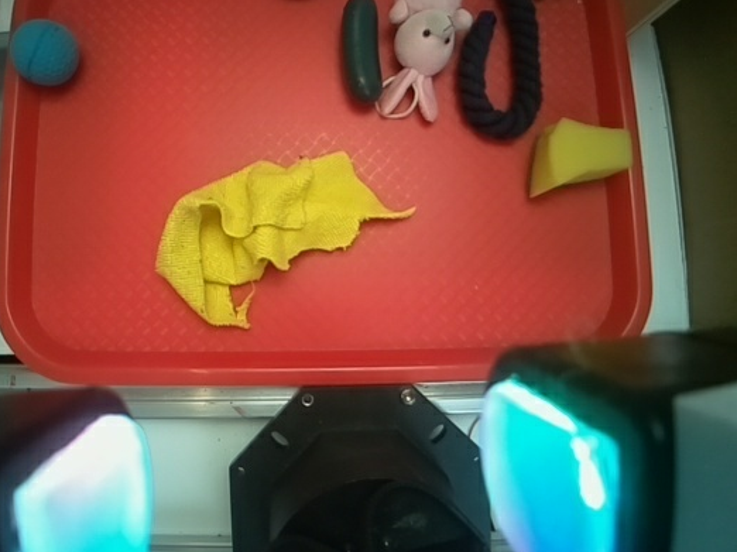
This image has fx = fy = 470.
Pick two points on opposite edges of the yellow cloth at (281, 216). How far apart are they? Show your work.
Actual span ≈ 12.0 cm
Edge pixels: (176, 289), (353, 167)
Apparent span = √((353 - 176)² + (289 - 167)²) = 215 px
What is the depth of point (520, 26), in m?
0.285
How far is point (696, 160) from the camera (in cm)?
27.6
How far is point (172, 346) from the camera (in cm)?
26.9
